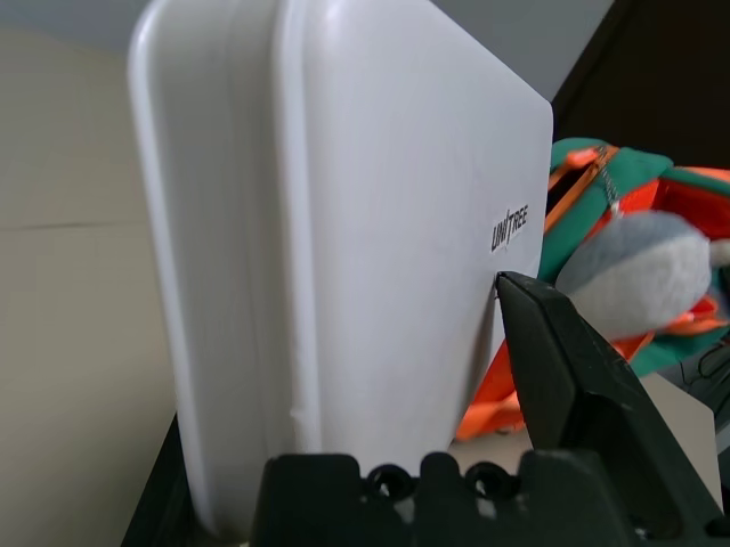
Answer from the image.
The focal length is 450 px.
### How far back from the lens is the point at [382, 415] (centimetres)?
8.1 centimetres

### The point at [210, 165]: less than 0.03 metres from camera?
no

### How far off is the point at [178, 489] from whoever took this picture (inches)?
3.0 inches

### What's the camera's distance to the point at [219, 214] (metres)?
0.064 metres

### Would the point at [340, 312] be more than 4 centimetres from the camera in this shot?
yes

